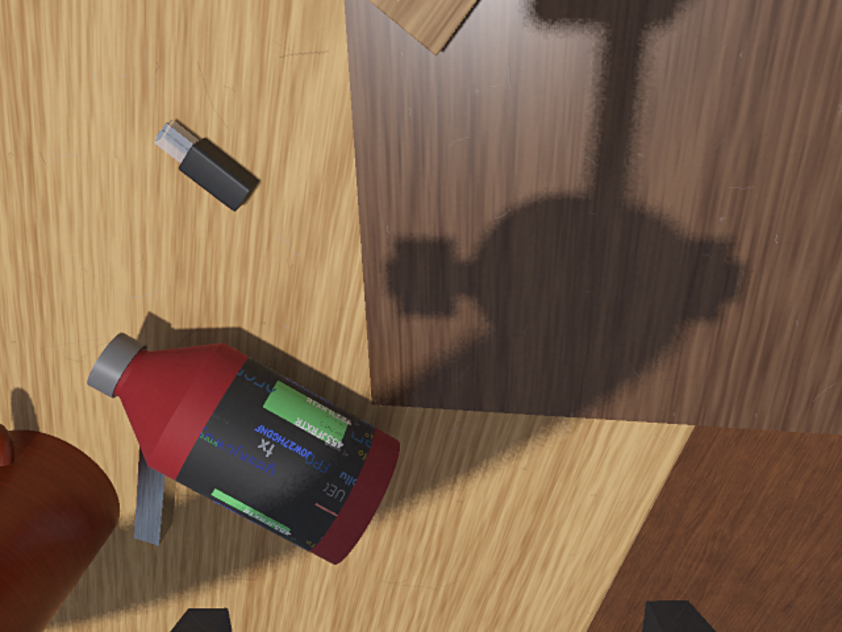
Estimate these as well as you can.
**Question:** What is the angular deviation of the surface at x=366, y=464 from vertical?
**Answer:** 21 deg

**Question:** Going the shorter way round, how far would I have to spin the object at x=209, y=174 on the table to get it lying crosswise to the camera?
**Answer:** 39 deg

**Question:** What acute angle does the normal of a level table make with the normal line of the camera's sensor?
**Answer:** 29 deg

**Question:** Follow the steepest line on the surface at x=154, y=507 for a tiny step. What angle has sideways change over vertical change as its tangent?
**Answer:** 89 deg

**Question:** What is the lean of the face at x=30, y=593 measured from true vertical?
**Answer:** 0 deg

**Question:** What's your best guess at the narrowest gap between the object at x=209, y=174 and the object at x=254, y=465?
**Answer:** 6.6cm

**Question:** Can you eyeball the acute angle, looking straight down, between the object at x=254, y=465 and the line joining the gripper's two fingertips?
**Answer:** 32 deg

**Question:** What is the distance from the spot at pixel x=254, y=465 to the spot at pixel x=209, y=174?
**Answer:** 13.2cm

